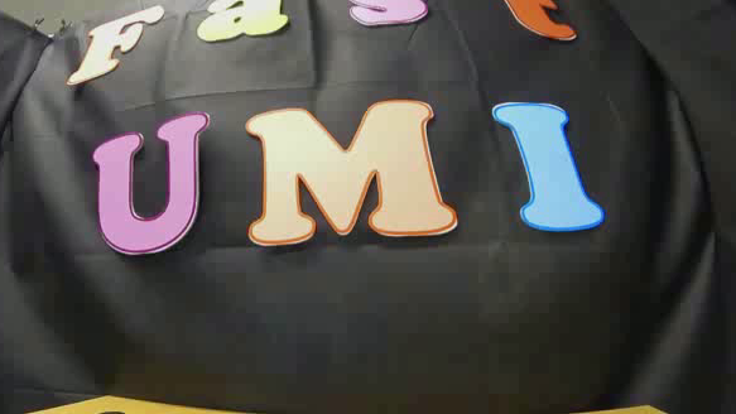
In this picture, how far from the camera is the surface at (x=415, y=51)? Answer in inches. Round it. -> 33 in.
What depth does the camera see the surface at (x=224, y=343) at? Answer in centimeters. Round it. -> 65 cm.
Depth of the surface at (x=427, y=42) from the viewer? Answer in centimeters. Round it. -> 84 cm.
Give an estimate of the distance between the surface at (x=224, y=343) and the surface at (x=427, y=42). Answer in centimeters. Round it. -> 84 cm.
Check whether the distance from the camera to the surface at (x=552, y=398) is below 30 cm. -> No.
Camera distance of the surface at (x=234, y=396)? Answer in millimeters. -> 637 mm.
